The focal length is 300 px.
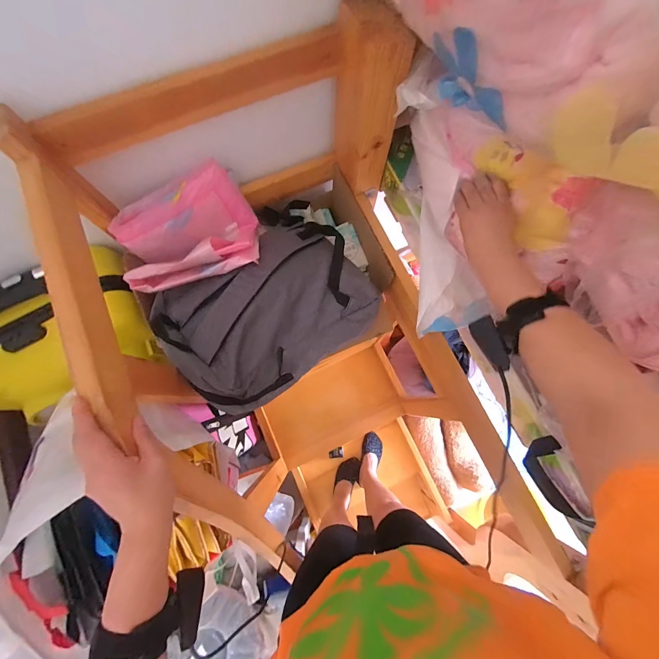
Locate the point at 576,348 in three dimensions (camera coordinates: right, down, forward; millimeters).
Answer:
(238, 18, 290)

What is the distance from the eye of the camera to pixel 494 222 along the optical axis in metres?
0.42

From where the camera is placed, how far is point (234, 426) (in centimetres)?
94.5

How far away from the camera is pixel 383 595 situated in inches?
12.26

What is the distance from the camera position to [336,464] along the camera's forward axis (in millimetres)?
1257

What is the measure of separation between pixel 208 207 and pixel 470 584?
725 mm

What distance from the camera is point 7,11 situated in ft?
1.33

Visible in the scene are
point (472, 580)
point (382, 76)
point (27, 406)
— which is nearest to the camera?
point (472, 580)

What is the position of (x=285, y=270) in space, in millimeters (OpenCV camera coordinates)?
(-88, -119, 607)

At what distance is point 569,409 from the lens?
280 mm

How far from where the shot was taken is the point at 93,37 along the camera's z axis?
0.53 meters

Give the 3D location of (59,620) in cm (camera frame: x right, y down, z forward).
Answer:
(-37.7, 40.6, 42.1)

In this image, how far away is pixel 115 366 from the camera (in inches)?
14.54

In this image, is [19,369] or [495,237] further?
[19,369]

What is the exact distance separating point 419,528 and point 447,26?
89.6cm

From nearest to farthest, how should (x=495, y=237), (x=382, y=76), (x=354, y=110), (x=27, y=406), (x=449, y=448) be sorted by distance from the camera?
(x=495, y=237)
(x=382, y=76)
(x=354, y=110)
(x=27, y=406)
(x=449, y=448)

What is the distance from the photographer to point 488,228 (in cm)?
42.2

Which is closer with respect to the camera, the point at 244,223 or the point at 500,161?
the point at 500,161

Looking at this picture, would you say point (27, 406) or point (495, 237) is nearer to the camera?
point (495, 237)

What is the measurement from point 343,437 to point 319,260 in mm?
879

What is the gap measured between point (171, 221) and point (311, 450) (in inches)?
38.65

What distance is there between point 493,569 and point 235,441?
839mm

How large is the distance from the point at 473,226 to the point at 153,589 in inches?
23.25
